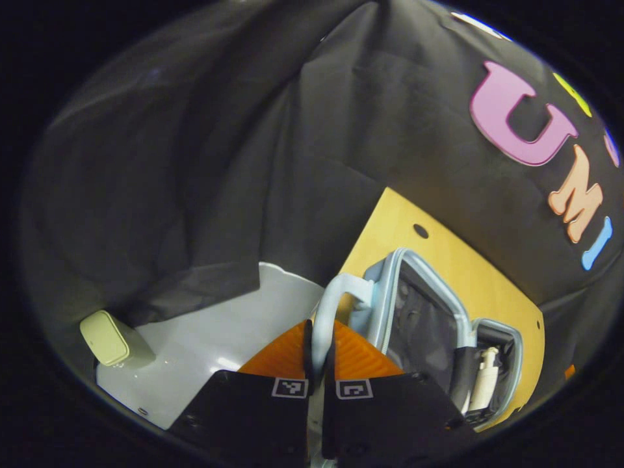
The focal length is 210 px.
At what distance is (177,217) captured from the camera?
1.448ft

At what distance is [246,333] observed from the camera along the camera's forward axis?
2.481ft

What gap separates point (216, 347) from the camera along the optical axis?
26.37 inches

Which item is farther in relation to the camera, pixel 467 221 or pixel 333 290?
pixel 467 221

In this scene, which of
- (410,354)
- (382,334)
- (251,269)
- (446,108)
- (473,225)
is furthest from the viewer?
(251,269)

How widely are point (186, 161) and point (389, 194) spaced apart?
53.9cm

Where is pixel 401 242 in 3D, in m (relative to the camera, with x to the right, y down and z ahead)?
(0.194, 0.021, 0.423)

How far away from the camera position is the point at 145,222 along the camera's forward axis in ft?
1.157

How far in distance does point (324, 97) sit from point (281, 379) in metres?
0.598

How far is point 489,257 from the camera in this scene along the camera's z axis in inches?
20.38

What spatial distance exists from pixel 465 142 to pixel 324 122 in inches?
14.92

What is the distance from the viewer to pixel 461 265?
45.1 centimetres

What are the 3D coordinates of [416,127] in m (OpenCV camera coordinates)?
(0.263, -0.315, 0.422)

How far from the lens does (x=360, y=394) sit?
5.1cm

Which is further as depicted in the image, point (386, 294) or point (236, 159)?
point (236, 159)

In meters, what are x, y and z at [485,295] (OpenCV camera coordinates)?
(0.476, 0.191, 0.400)

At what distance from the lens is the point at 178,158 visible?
13.15 inches

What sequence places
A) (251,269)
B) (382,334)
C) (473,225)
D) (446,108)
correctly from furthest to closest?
(251,269) → (473,225) → (446,108) → (382,334)

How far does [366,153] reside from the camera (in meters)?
0.537

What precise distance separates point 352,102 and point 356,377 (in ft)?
1.956

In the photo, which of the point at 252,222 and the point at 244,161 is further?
the point at 252,222

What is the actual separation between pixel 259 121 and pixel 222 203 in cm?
26.7

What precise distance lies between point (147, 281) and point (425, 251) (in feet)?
2.551
